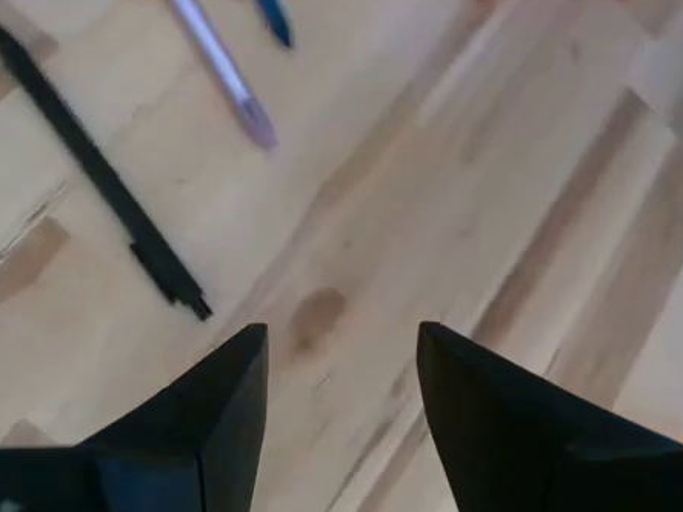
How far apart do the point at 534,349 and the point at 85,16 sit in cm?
25.6

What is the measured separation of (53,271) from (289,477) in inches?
4.94

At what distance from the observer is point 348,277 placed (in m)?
0.225

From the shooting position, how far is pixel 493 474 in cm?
7.5

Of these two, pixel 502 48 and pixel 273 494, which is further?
pixel 502 48

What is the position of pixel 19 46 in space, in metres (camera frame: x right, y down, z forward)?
(-0.128, -0.083, 0.187)

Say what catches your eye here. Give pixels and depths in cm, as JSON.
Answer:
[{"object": "black pen", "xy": [94, 165], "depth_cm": 19.2}]

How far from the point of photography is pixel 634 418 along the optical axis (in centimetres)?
27.0

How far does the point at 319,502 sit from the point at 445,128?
7.22 inches

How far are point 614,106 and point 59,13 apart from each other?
28.9 centimetres

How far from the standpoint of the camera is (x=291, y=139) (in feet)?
0.736

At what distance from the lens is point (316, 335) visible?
0.708ft

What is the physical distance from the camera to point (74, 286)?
18.4cm

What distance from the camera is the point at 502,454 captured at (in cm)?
7.2

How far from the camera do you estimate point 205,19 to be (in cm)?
21.6

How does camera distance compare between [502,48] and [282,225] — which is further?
[502,48]

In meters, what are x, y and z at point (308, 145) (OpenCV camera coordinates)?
(-0.015, -0.050, 0.227)

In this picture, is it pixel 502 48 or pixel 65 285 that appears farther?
pixel 502 48
